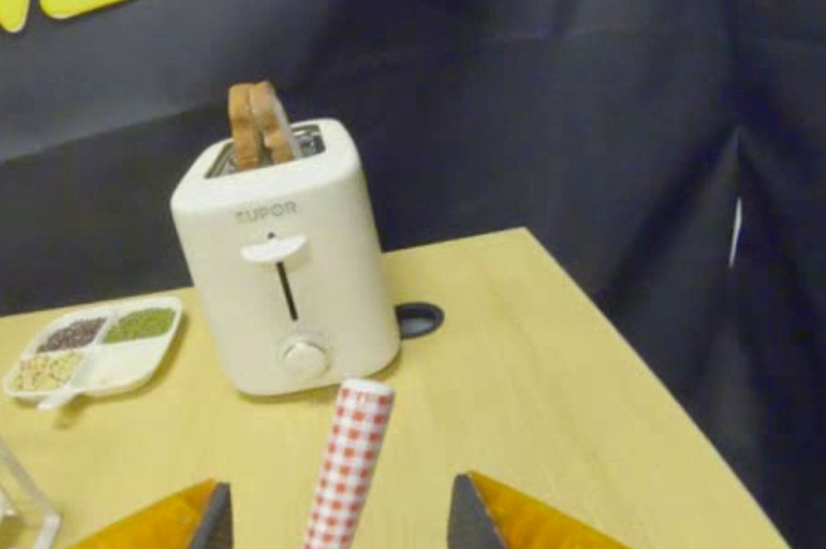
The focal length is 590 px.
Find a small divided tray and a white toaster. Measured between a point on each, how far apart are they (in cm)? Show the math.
Small divided tray: at (86, 337), depth ≈ 51.6 cm
White toaster: at (275, 222), depth ≈ 33.6 cm
Difference across the image ≈ 23.1 cm
Depth difference = 51.6 - 33.6 = 18.0 cm
Straight-line distance = sqrt(difference across the image^2 + depth difference^2) = sqrt(23.1^2 + 18.0^2) = 29.3 cm
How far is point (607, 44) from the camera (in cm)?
61.0
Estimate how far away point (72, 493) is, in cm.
32.7
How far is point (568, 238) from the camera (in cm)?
70.5
